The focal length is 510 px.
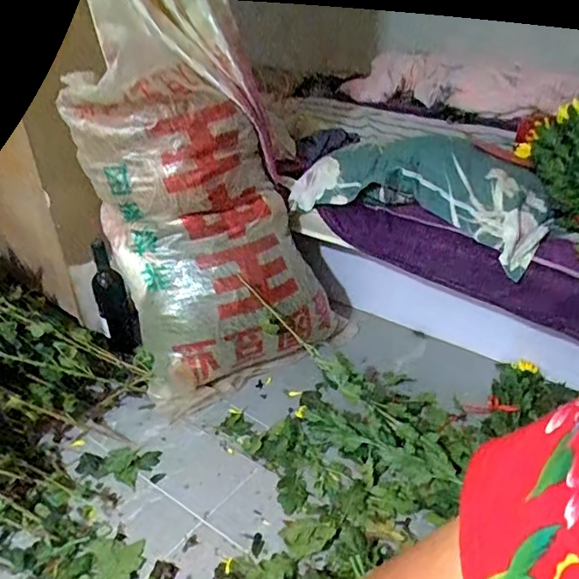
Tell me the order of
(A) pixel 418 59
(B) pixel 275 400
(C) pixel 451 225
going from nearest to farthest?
(C) pixel 451 225 → (B) pixel 275 400 → (A) pixel 418 59

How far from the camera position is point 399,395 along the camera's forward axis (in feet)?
3.439

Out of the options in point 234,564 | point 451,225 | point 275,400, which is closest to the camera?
point 234,564

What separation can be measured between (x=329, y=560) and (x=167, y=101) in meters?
0.813

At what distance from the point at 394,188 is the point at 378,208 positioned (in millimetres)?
55

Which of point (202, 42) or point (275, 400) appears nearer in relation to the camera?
point (202, 42)

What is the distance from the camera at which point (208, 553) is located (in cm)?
79.7

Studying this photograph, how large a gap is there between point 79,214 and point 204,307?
34.9 cm

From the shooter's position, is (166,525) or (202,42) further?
(202,42)

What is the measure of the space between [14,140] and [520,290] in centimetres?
102.7

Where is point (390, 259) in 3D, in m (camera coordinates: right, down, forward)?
(0.207, -0.063, 1.044)

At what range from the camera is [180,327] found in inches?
40.01

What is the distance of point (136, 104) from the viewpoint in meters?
0.908

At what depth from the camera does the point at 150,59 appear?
0.908 meters

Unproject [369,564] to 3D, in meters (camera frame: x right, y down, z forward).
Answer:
(0.119, 0.409, 0.756)

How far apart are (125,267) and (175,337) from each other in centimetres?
17.7

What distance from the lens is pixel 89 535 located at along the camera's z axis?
0.829 meters

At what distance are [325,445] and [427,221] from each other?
1.530 feet

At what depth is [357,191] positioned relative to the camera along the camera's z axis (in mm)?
1030

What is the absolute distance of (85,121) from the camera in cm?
93.9

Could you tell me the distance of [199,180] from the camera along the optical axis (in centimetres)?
97.3

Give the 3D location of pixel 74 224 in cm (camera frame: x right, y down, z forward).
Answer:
(-46.7, -14.0, 110.0)

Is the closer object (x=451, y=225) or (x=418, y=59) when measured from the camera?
(x=451, y=225)
